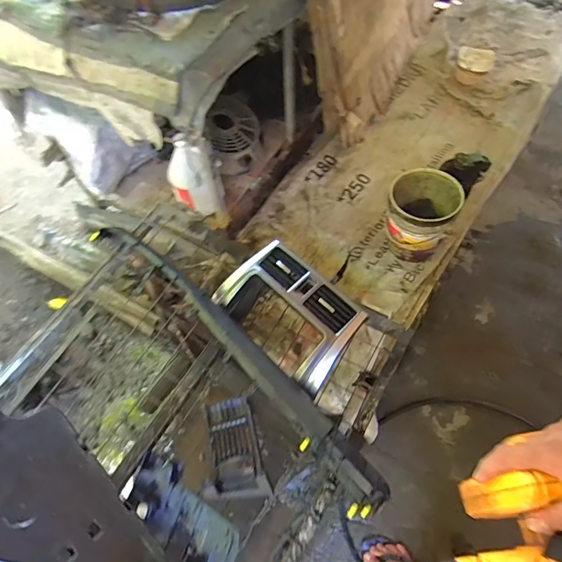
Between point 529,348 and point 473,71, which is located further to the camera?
point 473,71

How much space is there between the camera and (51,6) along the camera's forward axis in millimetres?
909

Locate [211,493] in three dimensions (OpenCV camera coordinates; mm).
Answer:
(-123, 374, 734)

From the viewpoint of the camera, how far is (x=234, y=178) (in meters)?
1.391

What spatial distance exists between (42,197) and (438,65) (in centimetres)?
181.6

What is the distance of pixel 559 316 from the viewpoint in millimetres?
1494

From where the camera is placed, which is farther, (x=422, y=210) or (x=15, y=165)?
(x=15, y=165)

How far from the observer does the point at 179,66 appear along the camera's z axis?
0.824m

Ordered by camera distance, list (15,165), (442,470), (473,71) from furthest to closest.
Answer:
1. (15,165)
2. (473,71)
3. (442,470)

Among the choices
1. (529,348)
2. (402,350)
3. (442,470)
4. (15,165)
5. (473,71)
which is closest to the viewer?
(402,350)

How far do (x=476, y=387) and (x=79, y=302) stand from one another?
123.5 centimetres

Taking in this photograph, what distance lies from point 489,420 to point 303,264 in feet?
2.937

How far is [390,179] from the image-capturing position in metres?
1.399

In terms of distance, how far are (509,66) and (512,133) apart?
0.345m

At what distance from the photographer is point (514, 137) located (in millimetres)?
1489

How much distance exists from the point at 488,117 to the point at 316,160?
0.665 metres

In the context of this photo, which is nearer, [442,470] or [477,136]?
[442,470]

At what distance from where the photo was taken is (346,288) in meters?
1.368

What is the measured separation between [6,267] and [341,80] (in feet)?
4.981

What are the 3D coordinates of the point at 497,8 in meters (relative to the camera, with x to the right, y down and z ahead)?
(0.937, -1.177, 1.801)

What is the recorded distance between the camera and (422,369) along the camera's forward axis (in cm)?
143.8

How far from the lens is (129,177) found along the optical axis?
4.536 ft

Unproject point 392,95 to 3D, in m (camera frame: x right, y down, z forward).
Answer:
(0.433, -0.718, 1.615)
